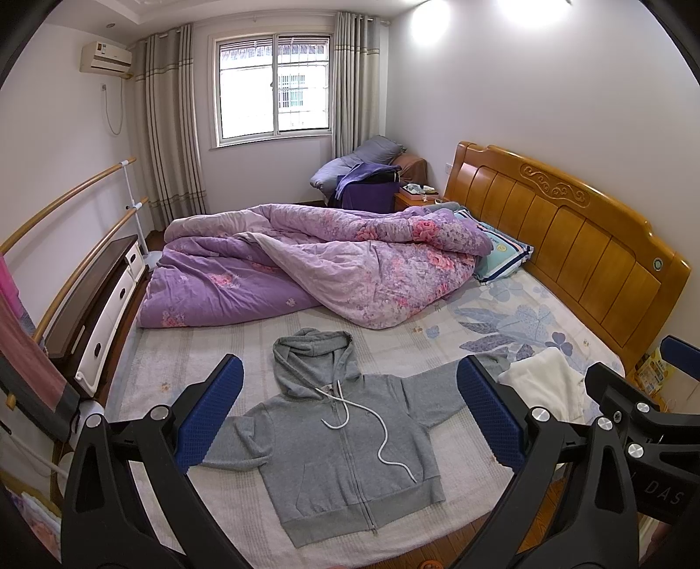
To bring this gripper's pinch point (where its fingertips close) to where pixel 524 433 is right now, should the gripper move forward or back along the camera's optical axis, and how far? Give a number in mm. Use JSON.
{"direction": "back", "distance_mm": 65}

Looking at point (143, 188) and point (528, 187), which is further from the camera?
point (143, 188)

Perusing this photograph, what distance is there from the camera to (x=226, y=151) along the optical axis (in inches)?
101.36

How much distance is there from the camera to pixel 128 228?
1.964m

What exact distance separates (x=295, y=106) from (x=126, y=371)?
3076mm

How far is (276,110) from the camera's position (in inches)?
100.41

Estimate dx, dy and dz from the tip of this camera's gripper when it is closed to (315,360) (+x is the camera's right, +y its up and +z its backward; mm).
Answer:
(-112, -216, -718)

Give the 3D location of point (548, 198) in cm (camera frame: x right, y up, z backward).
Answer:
(105.2, 45.1, -108.4)

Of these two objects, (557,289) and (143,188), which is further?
(143,188)

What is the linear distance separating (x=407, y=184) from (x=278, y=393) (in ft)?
7.028

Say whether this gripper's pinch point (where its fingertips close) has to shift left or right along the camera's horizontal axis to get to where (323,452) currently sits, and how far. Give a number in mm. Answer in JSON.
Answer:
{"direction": "left", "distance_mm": 66}

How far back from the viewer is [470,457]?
570mm

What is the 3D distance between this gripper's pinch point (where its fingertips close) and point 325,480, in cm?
60.7

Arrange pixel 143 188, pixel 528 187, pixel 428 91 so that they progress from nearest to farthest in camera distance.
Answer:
1. pixel 528 187
2. pixel 428 91
3. pixel 143 188

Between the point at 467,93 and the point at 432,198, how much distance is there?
0.951 m

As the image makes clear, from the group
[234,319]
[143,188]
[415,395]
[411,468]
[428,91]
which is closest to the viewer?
[411,468]

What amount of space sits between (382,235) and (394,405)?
2.429 feet

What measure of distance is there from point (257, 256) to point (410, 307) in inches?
26.63

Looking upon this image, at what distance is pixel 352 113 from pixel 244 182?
4.907ft

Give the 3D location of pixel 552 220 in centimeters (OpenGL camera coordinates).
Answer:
(105.0, 32.3, -107.2)

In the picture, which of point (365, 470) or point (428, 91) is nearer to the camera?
point (365, 470)

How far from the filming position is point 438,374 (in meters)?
0.817

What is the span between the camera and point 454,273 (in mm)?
1067

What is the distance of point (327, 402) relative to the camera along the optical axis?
0.729 metres

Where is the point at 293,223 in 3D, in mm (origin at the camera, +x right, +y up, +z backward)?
(-301, 320, -1396)

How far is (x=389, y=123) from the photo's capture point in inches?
110.61

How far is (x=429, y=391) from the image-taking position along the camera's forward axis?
29.96 inches
